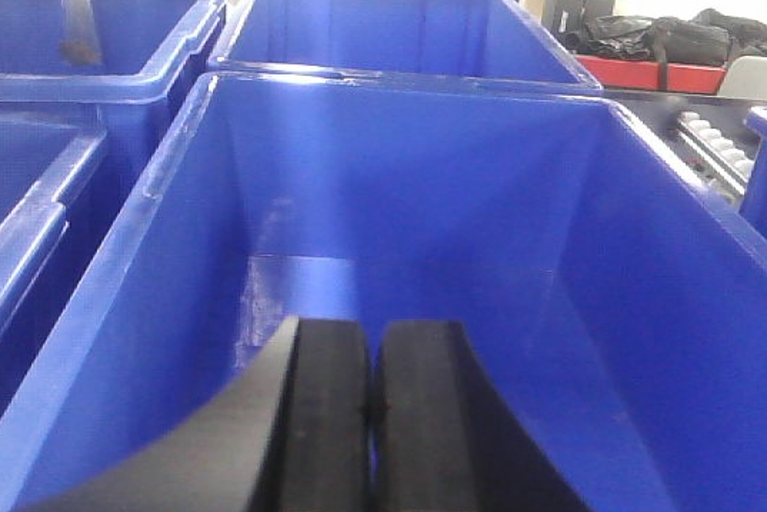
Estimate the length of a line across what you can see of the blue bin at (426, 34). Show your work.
Actual size ≈ 34.5 cm
Endpoints: (229, 19), (558, 44)
Size in pixels = √((558 - 229)² + (44 - 19)²) = 330 px
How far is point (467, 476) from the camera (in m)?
0.078
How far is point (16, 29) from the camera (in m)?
0.770
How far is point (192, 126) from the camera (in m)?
0.478
